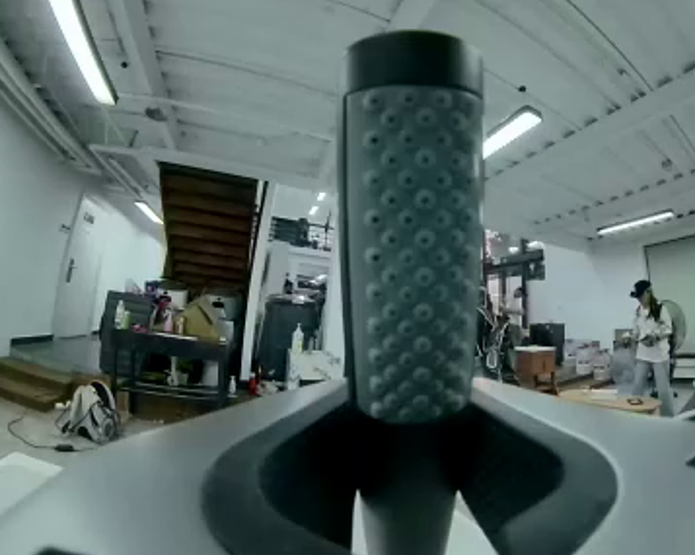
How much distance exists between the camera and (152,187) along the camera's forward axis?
163.43 inches

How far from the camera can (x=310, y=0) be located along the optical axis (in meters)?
1.246

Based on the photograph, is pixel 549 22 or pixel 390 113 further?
pixel 549 22

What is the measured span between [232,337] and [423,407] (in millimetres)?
3701

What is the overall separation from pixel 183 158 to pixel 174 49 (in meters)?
1.382

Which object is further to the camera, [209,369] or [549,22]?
[209,369]

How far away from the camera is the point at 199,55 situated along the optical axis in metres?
1.712

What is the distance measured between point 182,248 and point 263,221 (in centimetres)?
169.1

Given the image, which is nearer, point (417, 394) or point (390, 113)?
point (390, 113)

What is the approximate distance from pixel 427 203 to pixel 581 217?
16.343 ft

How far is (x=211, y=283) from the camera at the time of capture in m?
4.656

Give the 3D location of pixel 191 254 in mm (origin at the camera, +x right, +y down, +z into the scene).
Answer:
(-2396, -312, 4342)

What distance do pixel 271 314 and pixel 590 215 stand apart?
465.0 centimetres

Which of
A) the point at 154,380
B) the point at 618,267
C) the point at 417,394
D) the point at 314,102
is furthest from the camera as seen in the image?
the point at 618,267

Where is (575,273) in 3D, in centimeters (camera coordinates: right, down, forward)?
(480.2, 4.3, 510.6)

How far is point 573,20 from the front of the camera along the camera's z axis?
95.5 cm

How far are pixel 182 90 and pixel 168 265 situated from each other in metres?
3.081

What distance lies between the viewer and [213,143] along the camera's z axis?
2.931 metres

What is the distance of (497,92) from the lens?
169.5 cm

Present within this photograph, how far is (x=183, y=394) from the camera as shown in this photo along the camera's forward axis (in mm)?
2484

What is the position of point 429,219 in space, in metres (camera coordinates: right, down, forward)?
(0.024, -0.017, 0.081)

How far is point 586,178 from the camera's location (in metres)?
2.562

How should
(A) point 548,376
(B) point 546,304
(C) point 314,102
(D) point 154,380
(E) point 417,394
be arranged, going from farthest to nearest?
(B) point 546,304 → (A) point 548,376 → (D) point 154,380 → (C) point 314,102 → (E) point 417,394
